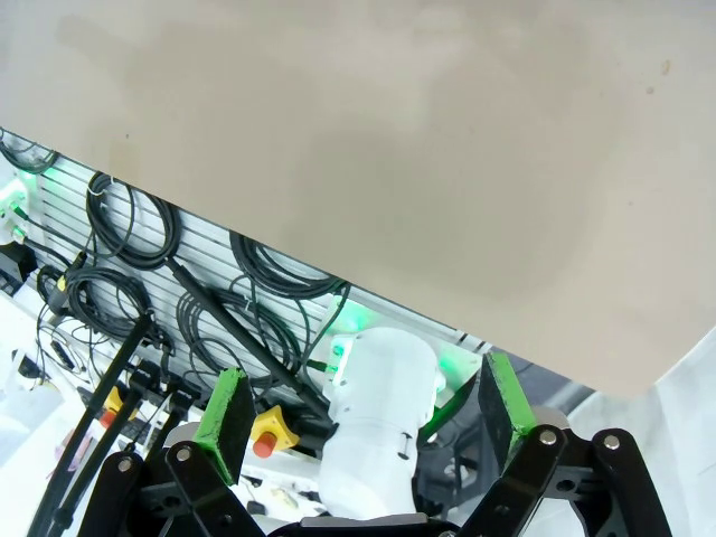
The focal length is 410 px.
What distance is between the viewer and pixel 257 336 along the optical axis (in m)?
0.644

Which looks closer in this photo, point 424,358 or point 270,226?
point 270,226

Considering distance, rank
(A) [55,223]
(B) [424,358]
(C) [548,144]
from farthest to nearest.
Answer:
(A) [55,223]
(B) [424,358]
(C) [548,144]

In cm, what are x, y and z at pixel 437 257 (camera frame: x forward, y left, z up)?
(32.7, -6.4, 1.7)

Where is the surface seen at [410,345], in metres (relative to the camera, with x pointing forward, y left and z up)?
(0.560, -0.071, -0.093)

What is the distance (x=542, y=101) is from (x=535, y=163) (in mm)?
46

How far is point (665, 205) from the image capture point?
0.816ft

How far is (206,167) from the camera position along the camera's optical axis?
322 mm

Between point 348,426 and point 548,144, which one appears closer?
point 548,144

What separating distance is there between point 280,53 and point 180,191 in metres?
0.162

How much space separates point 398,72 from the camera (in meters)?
0.246

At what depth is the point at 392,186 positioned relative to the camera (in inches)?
11.76

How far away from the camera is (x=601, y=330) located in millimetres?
332

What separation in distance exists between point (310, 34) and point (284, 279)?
14.72 inches

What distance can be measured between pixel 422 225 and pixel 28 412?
0.875 meters

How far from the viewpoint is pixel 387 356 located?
54.1cm

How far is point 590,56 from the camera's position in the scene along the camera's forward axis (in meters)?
0.207

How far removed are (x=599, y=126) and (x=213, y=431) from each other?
0.937 ft

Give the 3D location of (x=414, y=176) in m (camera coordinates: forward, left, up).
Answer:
(0.289, -0.041, 0.075)

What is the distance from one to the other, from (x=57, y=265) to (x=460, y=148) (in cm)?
80.8

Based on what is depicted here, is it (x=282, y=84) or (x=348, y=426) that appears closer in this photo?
(x=282, y=84)

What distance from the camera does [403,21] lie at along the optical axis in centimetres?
22.5

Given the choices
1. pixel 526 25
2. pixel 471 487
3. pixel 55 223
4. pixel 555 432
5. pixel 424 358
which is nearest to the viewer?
pixel 555 432
